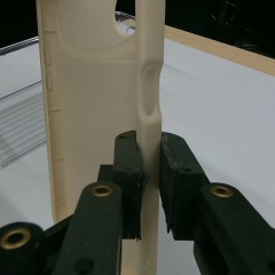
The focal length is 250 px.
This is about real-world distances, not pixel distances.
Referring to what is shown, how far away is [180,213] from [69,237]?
0.119 feet

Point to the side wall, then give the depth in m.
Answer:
[148,166], 0.092 m

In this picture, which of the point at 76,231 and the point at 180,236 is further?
the point at 180,236

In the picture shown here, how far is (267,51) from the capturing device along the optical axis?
5.458ft

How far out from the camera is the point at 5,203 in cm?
21.9

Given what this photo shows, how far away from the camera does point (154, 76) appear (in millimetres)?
80

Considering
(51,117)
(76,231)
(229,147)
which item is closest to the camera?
(76,231)

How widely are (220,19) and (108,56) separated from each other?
6.039 feet

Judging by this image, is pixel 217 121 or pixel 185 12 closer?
pixel 217 121

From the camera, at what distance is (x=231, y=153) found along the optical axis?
0.865 feet

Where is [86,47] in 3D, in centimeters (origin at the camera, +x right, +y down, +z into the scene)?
(-2.0, -3.6, 9.8)

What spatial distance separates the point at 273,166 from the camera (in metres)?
0.250

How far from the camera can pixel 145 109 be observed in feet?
0.269

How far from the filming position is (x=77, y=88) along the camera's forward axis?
113 millimetres

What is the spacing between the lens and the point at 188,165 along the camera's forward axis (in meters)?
0.078

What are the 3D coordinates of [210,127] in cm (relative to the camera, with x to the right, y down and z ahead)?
(8.4, -1.1, 29.2)

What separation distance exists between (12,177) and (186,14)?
1.506 meters

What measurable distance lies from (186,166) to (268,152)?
22.5 cm
